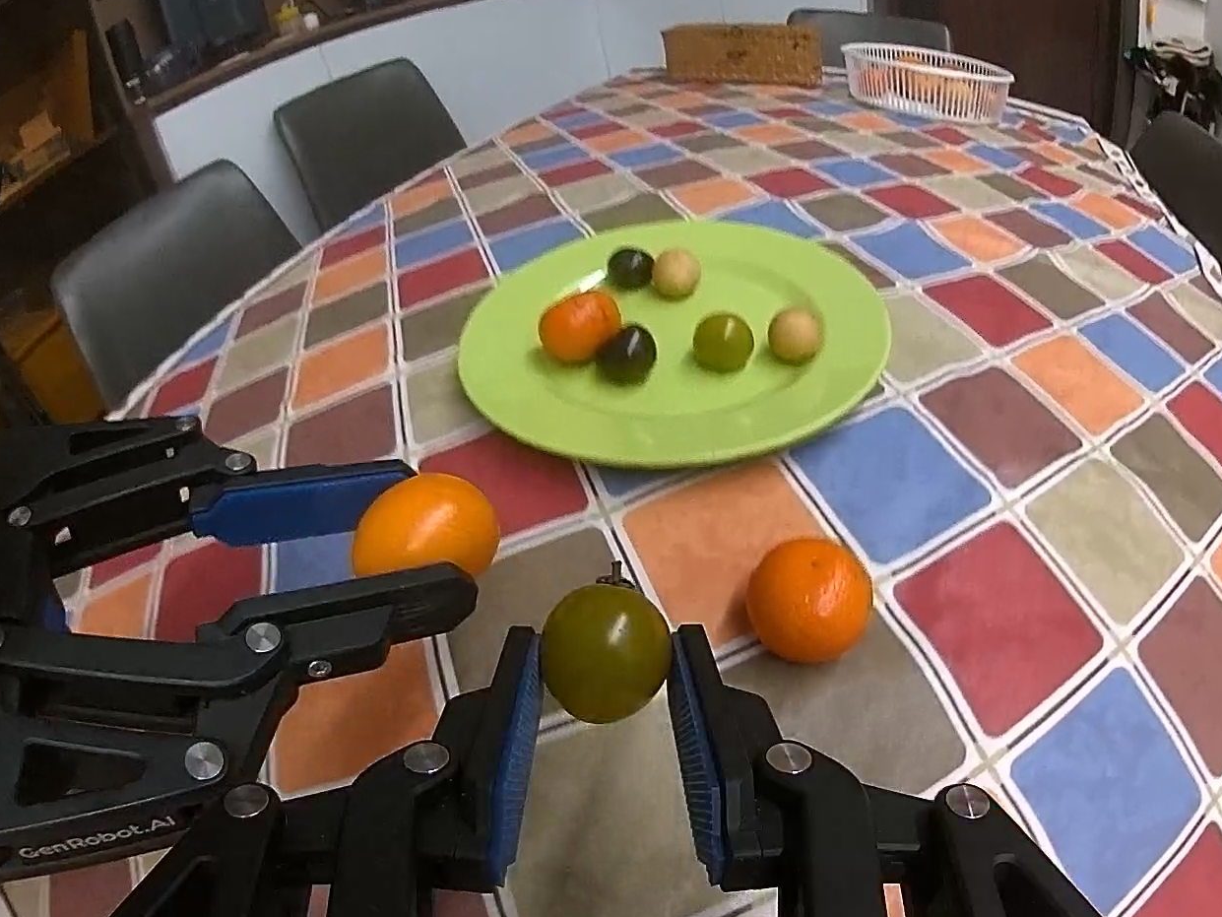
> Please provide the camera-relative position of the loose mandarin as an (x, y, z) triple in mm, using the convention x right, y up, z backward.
(59, -35, -166)
